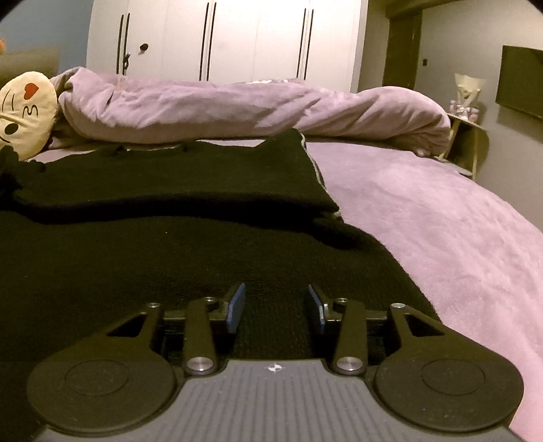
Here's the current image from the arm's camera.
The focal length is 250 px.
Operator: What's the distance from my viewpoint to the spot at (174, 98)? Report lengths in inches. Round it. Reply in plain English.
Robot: Roughly 19 inches.
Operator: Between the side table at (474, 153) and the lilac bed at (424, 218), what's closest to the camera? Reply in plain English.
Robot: That's the lilac bed.
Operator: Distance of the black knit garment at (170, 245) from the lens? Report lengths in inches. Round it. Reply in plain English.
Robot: Somewhere near 7 inches.
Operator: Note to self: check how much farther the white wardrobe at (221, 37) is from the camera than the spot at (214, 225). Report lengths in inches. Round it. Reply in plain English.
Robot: The white wardrobe at (221, 37) sits 54 inches further back.
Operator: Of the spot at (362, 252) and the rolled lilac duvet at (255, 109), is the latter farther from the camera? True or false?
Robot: True.
